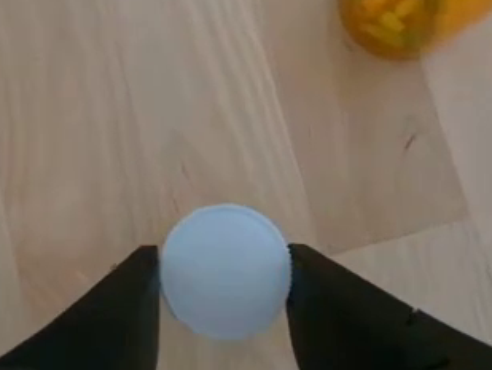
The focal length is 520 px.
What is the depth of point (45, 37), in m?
0.167
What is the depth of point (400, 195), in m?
0.159
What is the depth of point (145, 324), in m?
0.081
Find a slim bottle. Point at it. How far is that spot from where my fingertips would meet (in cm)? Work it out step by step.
Where the fingertips would meet: pixel (220, 264), depth: about 10.9 cm
Slim bottle: pixel (225, 270), depth: about 9.9 cm
Ahead = object depth - fingertip depth = 9.9 - 10.9 = -1.0 cm
Right of the fingertips: about 0.0 cm
Down from the fingertips: about -0.1 cm
Distance = sqrt(ahead^2 + right^2 + down^2) = sqrt((-1.0)^2 + 0.0^2 + (-0.1)^2) = 1.0 cm
